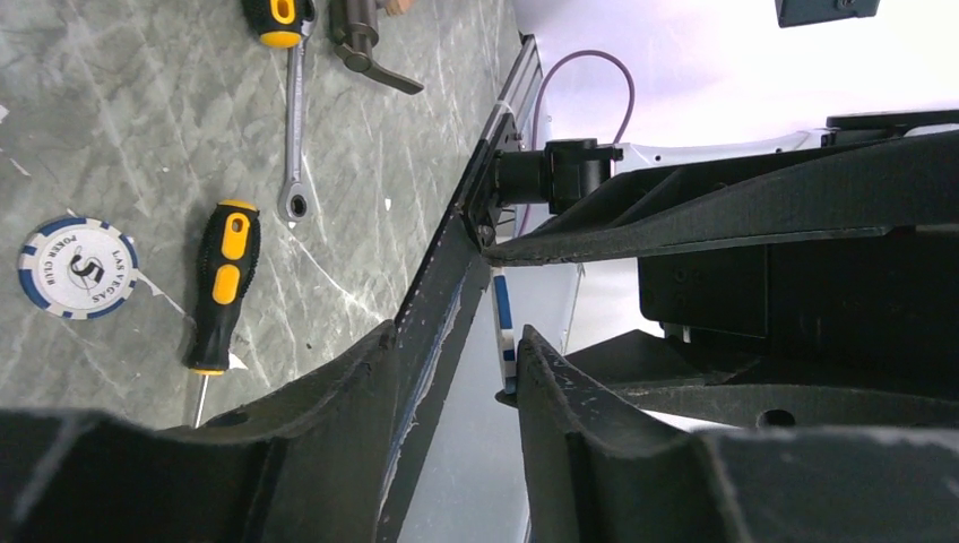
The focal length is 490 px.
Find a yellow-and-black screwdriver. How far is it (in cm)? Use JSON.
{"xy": [231, 234], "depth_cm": 23.0}
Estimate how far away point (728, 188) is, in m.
0.134
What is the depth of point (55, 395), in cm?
18.5
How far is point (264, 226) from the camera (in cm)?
27.7
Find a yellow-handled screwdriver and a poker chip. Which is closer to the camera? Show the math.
Yellow-handled screwdriver: at (291, 23), depth ≈ 25.4 cm
Poker chip: at (78, 255), depth ≈ 18.9 cm
Compare the depths: 18.9 < 25.4
Answer: poker chip
